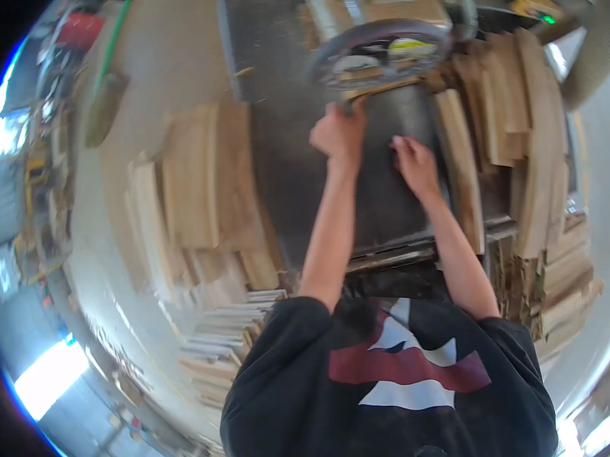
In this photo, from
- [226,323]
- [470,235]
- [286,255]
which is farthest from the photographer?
[226,323]

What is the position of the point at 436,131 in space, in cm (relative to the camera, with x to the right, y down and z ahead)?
(25.8, -19.6, 38.7)

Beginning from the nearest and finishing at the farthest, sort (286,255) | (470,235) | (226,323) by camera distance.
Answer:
1. (470,235)
2. (286,255)
3. (226,323)

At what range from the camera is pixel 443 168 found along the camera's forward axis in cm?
39.3

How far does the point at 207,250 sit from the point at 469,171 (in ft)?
2.031

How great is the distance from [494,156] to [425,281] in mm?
308

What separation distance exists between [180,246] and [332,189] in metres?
0.412

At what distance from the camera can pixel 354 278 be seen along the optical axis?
546mm

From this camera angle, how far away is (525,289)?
23.97 inches

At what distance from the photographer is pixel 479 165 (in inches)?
15.12

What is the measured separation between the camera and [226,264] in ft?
1.889

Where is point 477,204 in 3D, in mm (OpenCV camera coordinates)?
(345, -47, 379)

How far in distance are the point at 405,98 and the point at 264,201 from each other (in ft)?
1.288

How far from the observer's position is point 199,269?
1.934 ft

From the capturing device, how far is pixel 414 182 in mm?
390

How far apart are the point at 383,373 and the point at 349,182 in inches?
12.81

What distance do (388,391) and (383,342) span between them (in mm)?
98

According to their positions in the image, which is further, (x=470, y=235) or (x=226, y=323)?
(x=226, y=323)

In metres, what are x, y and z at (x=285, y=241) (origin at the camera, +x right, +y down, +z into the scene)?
(-0.047, 0.030, 0.559)

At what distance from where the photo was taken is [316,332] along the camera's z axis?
291 mm

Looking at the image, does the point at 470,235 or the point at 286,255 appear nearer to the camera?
the point at 470,235

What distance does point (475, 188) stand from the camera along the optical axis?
1.213ft
